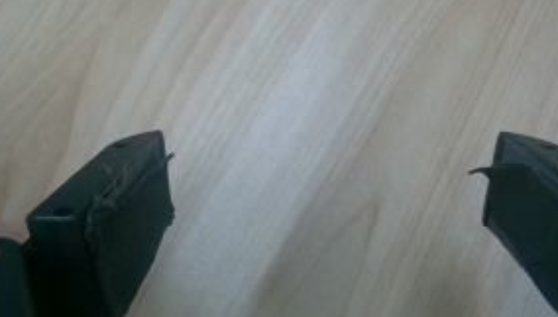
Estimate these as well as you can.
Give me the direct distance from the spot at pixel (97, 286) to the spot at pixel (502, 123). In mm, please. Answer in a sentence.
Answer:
The direct distance between the spot at pixel (97, 286) and the spot at pixel (502, 123) works out to 122 mm.
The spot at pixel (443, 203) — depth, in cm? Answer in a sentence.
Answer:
The spot at pixel (443, 203) is at a depth of 12.6 cm.
